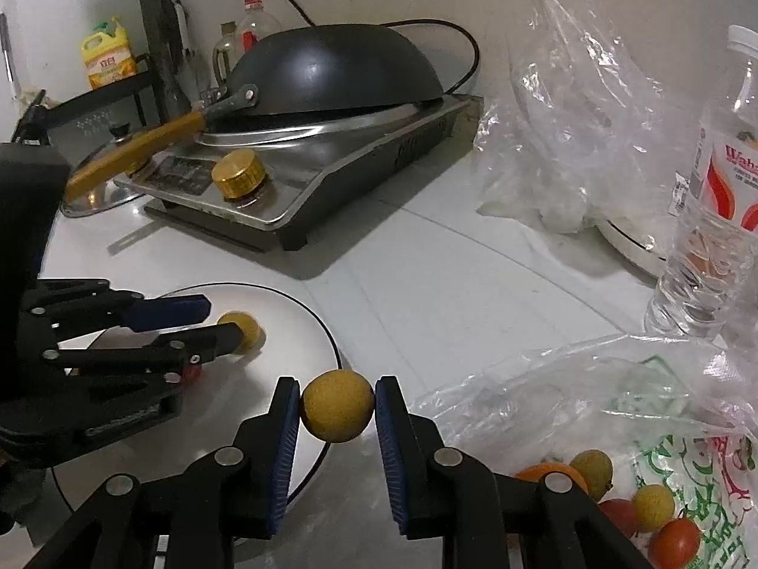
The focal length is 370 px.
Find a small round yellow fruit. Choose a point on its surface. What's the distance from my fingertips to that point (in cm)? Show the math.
Where the fingertips would meet: pixel (339, 391), depth ≈ 12.9 cm
Small round yellow fruit: pixel (336, 399), depth ≈ 11.4 cm
Forward = object depth - fingertip depth = 11.4 - 12.9 = -1.5 cm
Right of the fingertips ≈ -0.1 cm
Down from the fingertips ≈ -0.1 cm
Straight-line distance = sqrt(forward^2 + right^2 + down^2) = sqrt((-1.5)^2 + (-0.1)^2 + (-0.1)^2) = 1.5 cm
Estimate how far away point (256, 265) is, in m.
0.315
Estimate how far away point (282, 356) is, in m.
0.209
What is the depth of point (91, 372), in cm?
12.6
